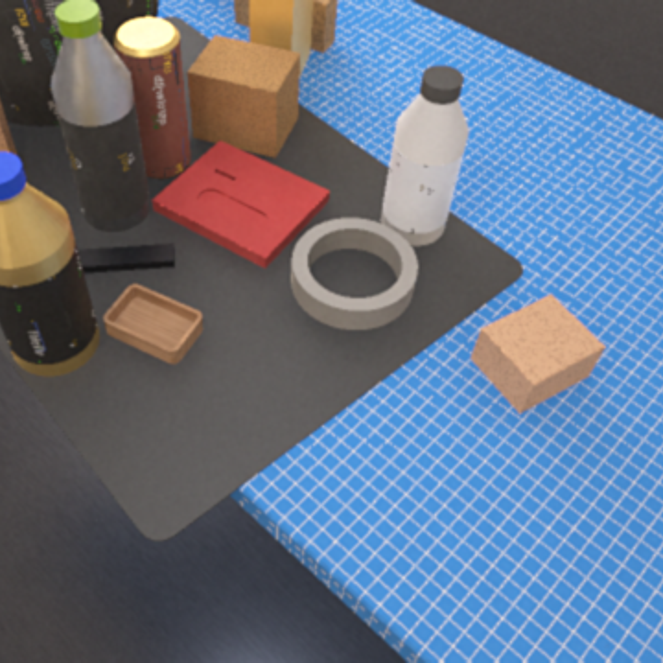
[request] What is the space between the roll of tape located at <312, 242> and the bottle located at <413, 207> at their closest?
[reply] ~1.2cm
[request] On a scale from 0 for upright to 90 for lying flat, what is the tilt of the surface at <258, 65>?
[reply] ~90°
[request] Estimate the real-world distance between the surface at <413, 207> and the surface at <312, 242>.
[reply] ~8.7cm
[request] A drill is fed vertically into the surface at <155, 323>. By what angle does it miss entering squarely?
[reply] ~0°
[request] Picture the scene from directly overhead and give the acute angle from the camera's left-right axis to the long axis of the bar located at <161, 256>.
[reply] ~8°
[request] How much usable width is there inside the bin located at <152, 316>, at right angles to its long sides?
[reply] ~3.8cm
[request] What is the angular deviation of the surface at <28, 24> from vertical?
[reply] ~7°
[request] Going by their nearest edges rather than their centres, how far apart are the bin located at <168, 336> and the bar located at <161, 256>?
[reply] ~3.0cm
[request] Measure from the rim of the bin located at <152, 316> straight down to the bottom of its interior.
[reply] ~1.3cm
